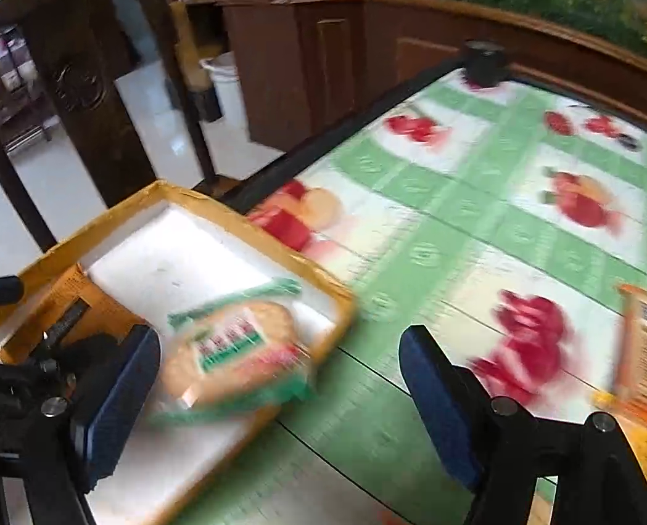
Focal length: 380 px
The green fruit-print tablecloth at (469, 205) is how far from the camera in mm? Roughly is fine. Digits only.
302
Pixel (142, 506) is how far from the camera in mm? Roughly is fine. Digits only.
155
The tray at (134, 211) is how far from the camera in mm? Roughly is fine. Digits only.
263
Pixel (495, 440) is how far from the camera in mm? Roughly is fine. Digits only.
71
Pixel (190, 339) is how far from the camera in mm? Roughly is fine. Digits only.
192
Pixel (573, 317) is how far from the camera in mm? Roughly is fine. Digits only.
222
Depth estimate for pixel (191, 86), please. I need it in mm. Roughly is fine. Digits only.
1841
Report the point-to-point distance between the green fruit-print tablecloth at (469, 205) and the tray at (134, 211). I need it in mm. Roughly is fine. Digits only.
270
